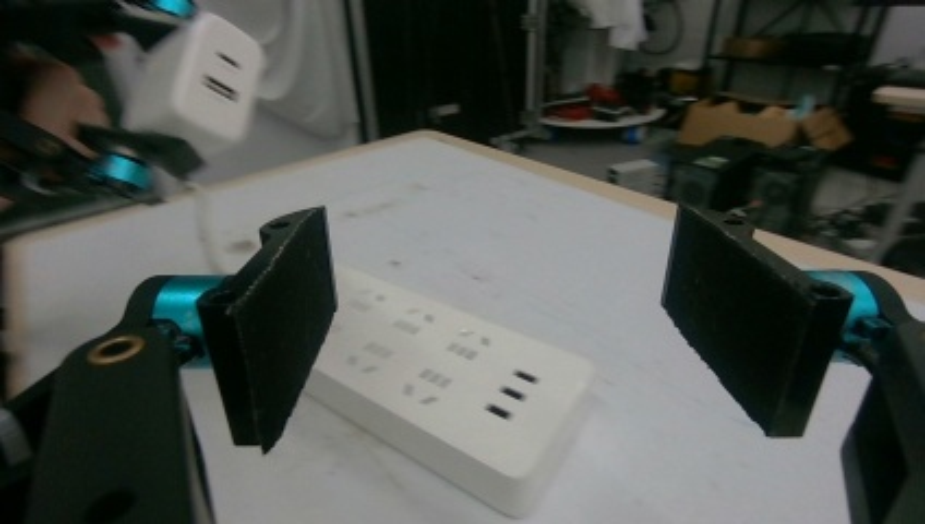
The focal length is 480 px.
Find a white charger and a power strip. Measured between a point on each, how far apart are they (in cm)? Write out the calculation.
White charger: pixel (190, 101), depth: about 17.0 cm
Power strip: pixel (461, 389), depth: about 24.6 cm
Difference across the image: about 15.8 cm
Depth difference = 24.6 - 17.0 = 7.6 cm
Straight-line distance = sqrt(difference across the image^2 + depth difference^2) = sqrt(15.8^2 + 7.6^2) = 17.5 cm
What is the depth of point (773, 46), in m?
2.564
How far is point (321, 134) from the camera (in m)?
1.916
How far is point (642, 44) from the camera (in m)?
3.304
